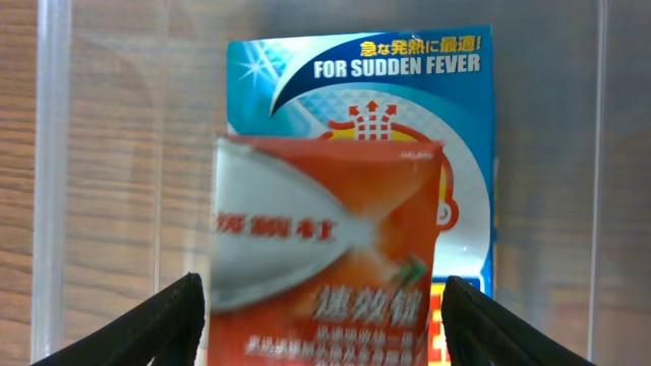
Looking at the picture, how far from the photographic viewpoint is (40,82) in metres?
0.168

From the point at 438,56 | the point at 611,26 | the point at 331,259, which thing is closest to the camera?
the point at 331,259

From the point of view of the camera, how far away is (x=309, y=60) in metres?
0.128

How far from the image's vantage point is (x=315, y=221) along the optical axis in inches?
3.57

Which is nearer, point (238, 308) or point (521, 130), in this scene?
point (238, 308)

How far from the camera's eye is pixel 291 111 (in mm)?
127

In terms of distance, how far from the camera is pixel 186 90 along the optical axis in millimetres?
163

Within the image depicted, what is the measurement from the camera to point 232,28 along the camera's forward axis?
0.161m

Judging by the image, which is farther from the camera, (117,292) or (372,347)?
(117,292)

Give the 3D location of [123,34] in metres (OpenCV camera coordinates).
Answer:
(-0.100, -0.074, 0.165)

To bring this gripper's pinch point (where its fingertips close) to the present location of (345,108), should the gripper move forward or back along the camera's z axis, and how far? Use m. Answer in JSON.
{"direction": "forward", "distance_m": 0.032}

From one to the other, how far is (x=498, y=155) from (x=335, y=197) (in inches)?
4.09

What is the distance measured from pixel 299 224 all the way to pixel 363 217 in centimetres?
1.8

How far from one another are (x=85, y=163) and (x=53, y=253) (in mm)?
50

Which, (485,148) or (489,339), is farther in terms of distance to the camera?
(485,148)

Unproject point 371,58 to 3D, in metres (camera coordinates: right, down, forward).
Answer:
(0.019, -0.047, 0.125)

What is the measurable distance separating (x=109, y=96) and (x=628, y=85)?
0.818ft

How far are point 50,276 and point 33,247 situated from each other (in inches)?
0.68

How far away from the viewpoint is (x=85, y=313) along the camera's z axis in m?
0.168

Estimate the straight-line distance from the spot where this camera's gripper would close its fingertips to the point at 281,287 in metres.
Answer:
0.013

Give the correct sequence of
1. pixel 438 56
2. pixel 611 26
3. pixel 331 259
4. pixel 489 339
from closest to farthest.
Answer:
pixel 489 339
pixel 331 259
pixel 438 56
pixel 611 26

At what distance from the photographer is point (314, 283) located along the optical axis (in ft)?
0.295

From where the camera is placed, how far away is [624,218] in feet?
0.499

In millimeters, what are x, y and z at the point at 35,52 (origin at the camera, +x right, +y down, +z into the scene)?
(-147, -66, 167)

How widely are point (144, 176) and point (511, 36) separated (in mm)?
190

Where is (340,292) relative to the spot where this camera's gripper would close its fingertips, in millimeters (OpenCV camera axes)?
(5, -5, -5)

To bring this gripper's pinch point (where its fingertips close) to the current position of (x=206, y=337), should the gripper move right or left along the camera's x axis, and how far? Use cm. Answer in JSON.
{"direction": "left", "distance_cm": 3.2}
